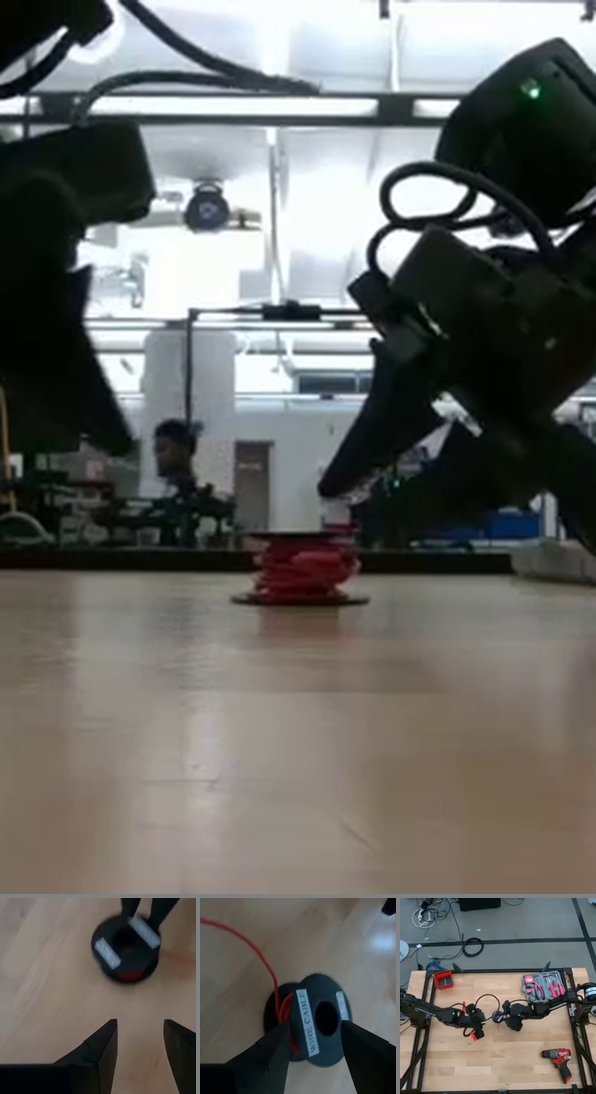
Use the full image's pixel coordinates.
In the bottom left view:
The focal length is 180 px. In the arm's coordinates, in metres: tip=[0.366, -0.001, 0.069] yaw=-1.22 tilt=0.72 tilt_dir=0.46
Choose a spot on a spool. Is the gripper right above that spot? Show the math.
Spool: at (126, 947)
Going straight down, the gripper lands at: (141, 1041)
Error right in the image ≈ -0.011 m
Error up in the image ≈ 0.085 m
Image right, in the arm's axes = (cos(yaw), sin(yaw)) = (cos(-1.22), sin(-1.22)) = (0.344, -0.939)
Image up, in the arm's axes = (-sin(yaw), cos(yaw)) = (0.939, 0.344)
Move = error right × image right + error up × image up = -0.011 × (0.344, -0.939) + 0.085 × (0.939, 0.344) = (0.076, 0.040) m
New position = tip + move = (0.366, -0.001) + (0.076, 0.040) = (0.442, 0.039) m
Length of the move = √(0.076² + 0.040²) = 0.086 m
Lined up (within 0.02 m)? 0.086 ≥ 0.02, so no
